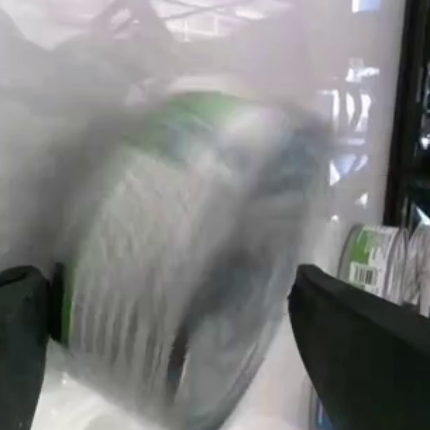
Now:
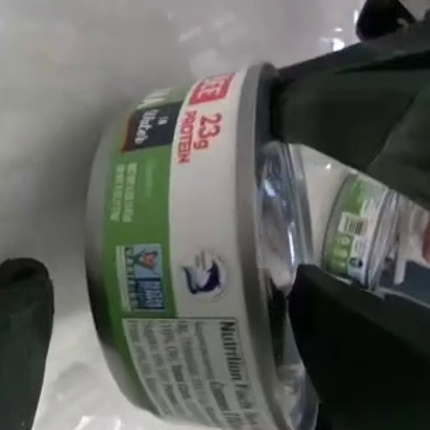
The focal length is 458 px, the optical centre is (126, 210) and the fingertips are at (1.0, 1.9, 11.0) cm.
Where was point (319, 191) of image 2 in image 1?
[326, 245]
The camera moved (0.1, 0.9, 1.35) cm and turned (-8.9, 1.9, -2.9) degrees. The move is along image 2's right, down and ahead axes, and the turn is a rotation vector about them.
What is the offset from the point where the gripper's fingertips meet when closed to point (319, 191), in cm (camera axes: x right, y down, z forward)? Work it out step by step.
Match in image 1: (326, 245)
Lens distortion: too large to triangulate
Depth ≈ 29.5 cm
Right of the camera = (x − centre x) × depth ÷ focal length = (319 − 126) × 29.5 ÷ 458 = 12.4 cm
Down from the camera = (y − centre y) × depth ÷ focal length = (191 − 210) × 29.5 ÷ 458 = -1.2 cm
From the fingertips = (right, down, depth) − fingertips = (12.4, -1.2, 29.5) − (1.0, 1.9, 11.0) = (11.4, -3.1, 18.5) cm
Between the fingers? no
